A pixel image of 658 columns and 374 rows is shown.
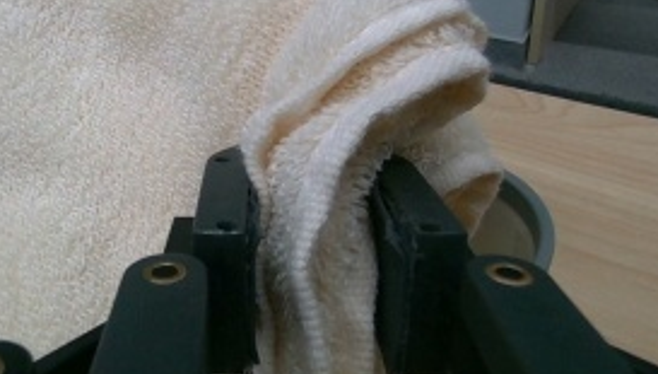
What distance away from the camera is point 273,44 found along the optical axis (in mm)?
93

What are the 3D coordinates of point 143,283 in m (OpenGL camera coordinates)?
(-0.023, -0.012, -0.062)

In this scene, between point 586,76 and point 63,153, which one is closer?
point 63,153

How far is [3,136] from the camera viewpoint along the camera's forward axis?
90 millimetres

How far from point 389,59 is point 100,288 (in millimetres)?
60

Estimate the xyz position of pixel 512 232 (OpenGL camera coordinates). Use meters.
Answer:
(0.070, -0.017, -0.215)

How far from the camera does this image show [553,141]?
13.95 inches

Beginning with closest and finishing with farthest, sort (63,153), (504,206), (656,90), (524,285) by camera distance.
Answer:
1. (524,285)
2. (63,153)
3. (504,206)
4. (656,90)

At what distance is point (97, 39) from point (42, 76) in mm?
13

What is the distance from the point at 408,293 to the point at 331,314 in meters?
0.013

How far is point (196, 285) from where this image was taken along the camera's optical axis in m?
0.064

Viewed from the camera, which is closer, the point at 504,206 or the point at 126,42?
the point at 126,42

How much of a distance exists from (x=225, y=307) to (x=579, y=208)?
0.283 metres

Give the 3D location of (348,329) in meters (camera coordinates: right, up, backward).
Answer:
(0.003, -0.022, -0.082)

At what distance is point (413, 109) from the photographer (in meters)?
0.086

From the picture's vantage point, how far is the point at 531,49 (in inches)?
54.18

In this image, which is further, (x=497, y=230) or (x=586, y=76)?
(x=586, y=76)

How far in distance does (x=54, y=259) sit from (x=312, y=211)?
0.046 metres

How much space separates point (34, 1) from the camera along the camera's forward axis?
0.332 feet

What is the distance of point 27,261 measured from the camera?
3.32 inches

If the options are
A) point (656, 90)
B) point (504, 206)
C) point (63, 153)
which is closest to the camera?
point (63, 153)

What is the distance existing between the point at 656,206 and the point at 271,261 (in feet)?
0.955

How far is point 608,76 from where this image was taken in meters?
1.326
